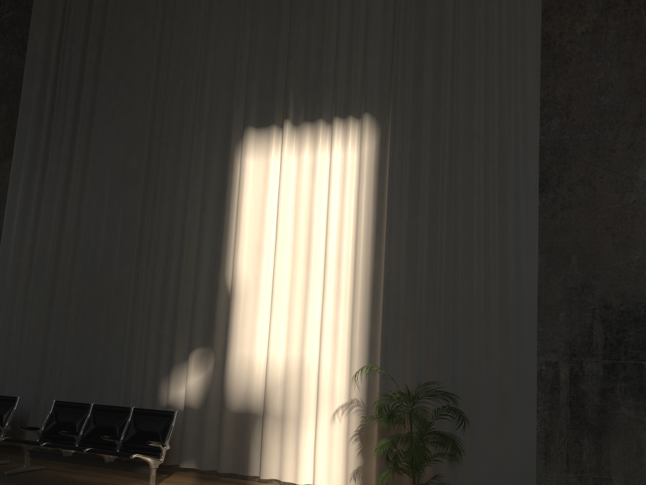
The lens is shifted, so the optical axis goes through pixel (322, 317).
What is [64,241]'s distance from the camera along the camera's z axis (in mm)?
8162

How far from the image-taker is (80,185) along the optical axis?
26.4 feet

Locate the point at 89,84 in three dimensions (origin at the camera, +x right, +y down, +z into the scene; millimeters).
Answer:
(-3468, -3448, 8226)

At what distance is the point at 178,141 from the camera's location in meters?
7.55

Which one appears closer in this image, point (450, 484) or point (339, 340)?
point (450, 484)

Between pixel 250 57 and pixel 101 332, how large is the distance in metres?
4.20

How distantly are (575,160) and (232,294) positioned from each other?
417cm

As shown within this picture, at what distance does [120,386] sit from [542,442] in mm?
5213

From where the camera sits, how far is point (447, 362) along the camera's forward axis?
5900mm

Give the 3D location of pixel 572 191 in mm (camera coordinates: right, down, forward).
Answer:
(2626, -1330, 5835)

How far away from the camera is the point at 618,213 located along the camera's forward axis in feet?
18.5

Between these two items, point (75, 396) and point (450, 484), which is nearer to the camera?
point (450, 484)

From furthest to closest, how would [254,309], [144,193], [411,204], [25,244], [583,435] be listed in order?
[25,244], [144,193], [254,309], [411,204], [583,435]

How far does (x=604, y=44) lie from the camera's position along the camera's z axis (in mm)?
5901

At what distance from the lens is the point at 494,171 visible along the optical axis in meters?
6.00

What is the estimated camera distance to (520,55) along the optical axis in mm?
6066

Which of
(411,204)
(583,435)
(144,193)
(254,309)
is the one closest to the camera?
(583,435)

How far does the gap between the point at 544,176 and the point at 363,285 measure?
7.44 ft

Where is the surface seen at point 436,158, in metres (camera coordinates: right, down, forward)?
(1.27, -1.78, 6.23)

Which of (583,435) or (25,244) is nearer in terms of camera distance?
(583,435)

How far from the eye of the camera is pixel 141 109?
7.85m

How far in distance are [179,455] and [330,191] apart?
3.80 metres

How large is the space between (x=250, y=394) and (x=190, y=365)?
3.01 ft
